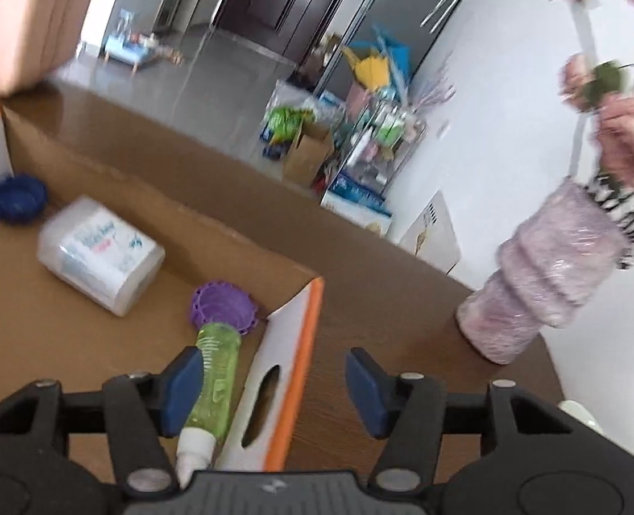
The real-world distance between point x=116, y=121 and point x=96, y=176 is approximately 0.22 meters.
Straight-line distance, point x=263, y=131 to point x=136, y=32: 1.39 meters.
Out of point x=227, y=3 and point x=116, y=121, the one further from the camera is point x=227, y=3.
The actual distance between point x=227, y=3 and point x=339, y=171 is close to 3.17 meters.
When point x=96, y=176 and point x=339, y=171 are compared by camera distance, the farther is point x=339, y=171.
